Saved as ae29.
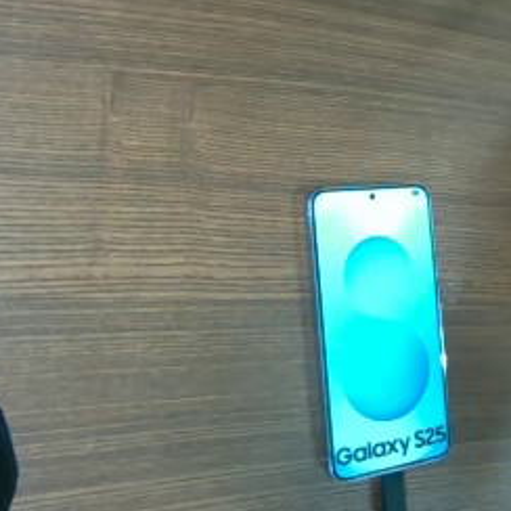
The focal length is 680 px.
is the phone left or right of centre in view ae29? right
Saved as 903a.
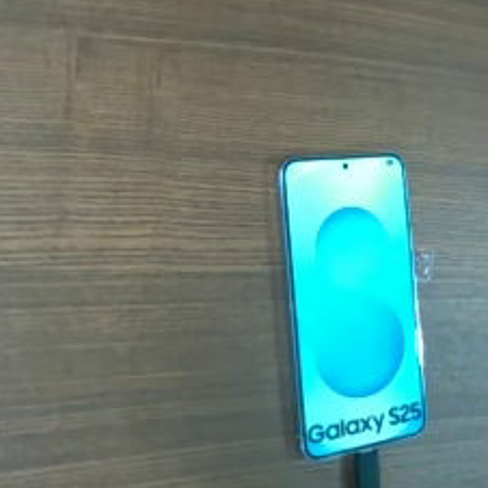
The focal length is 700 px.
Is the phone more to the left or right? right
